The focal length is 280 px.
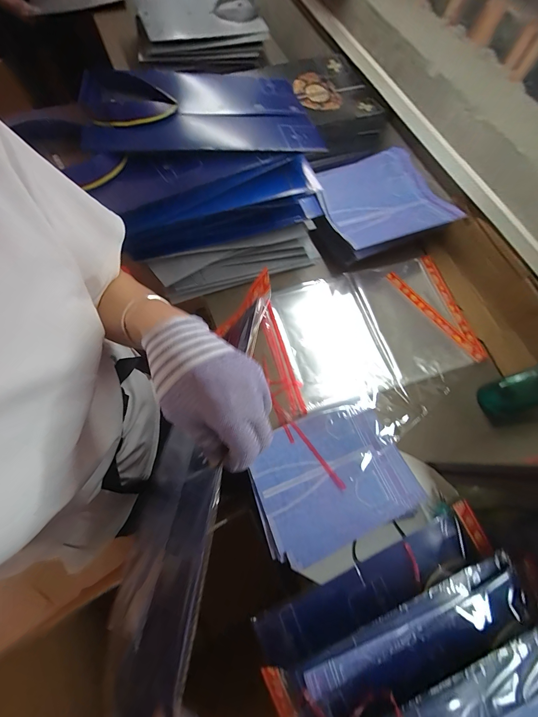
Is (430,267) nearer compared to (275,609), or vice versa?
(275,609)

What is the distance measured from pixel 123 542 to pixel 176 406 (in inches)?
44.50

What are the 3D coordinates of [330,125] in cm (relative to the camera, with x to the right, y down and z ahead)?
(17.9, -68.3, 82.3)

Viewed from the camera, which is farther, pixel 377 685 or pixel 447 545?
pixel 447 545

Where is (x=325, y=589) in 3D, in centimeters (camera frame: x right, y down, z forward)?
(10.2, 41.8, 50.6)

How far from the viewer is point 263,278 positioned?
12.46 inches

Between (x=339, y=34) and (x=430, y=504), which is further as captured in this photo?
(x=339, y=34)

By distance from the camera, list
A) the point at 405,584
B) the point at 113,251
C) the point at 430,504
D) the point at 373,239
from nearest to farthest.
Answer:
the point at 113,251, the point at 405,584, the point at 430,504, the point at 373,239

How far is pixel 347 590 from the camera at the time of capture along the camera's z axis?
49.3 centimetres

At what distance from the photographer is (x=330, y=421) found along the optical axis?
599 millimetres

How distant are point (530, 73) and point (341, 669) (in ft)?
3.934

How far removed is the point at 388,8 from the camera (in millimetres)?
821

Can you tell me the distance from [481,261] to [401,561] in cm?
68.7

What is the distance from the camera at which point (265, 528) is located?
0.538 m

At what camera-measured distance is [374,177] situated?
0.767 meters

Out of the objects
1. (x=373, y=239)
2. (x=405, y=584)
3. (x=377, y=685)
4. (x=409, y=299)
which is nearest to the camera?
(x=377, y=685)

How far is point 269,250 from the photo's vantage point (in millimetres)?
688

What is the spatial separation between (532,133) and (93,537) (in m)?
1.045

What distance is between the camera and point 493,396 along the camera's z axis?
62.7cm

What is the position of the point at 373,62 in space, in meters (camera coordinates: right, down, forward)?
(0.299, -0.847, 0.802)

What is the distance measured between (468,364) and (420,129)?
60.7cm

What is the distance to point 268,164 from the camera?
1.636 ft

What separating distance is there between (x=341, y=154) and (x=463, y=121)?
308mm
